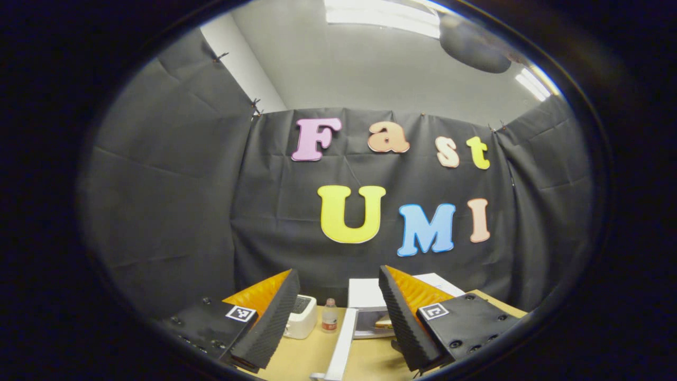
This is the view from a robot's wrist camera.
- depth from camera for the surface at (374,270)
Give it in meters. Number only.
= 0.760
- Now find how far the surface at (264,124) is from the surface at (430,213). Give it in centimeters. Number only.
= 127.7
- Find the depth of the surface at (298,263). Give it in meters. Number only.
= 0.767
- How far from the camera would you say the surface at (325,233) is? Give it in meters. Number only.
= 0.816
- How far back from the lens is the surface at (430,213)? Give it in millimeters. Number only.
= 839
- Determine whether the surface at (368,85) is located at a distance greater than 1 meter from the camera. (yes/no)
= yes
